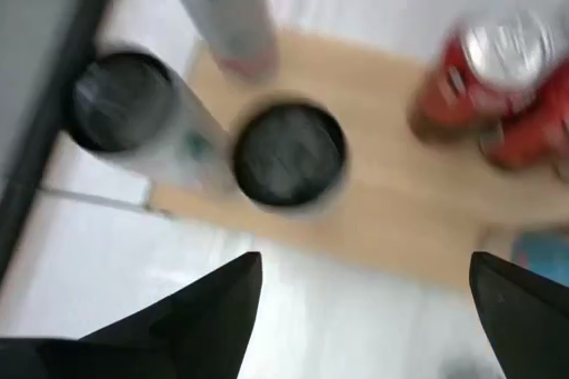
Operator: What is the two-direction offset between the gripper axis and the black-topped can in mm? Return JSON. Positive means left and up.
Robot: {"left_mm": 29, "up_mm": 19}
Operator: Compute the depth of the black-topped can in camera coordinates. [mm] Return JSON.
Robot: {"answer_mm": 172}
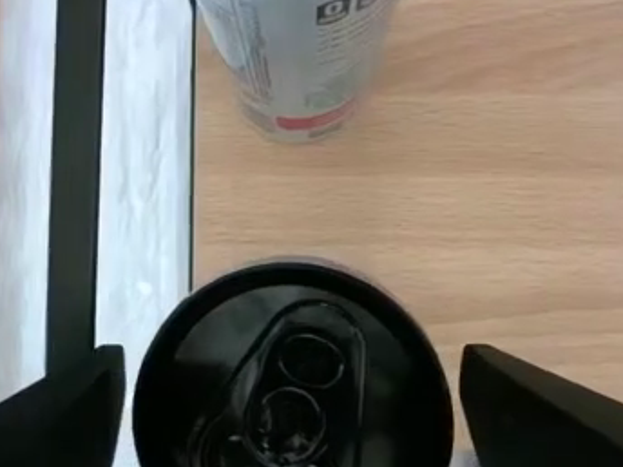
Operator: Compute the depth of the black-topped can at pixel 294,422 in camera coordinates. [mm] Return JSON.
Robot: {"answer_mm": 98}
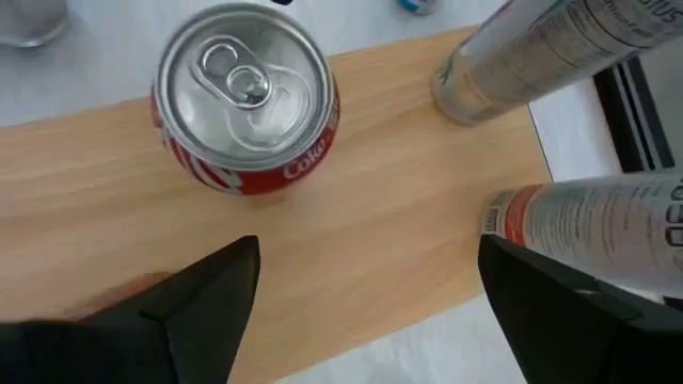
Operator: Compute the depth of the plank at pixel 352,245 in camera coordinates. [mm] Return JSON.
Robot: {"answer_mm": 235}
